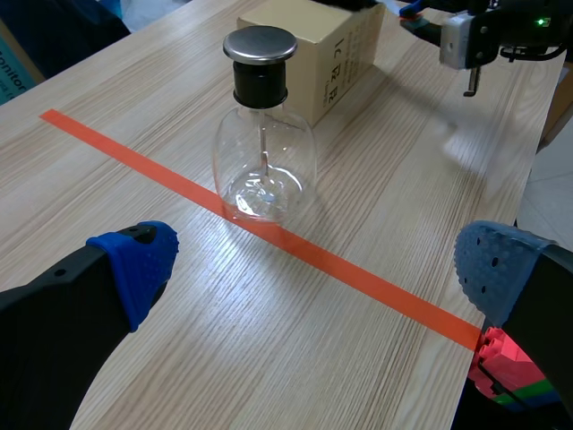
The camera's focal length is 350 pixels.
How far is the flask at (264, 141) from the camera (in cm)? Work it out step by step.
Physical size ~ 15.7 cm
Edges: (264, 26), (264, 220)
Apparent size = 220 - 26 = 194 px
Distance from the camera = focal length * physical size / apparent size = 350 * 15.7 / 194 = 28.3 cm
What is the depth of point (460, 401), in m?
0.265
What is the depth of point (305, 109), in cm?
38.9
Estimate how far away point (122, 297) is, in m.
0.089
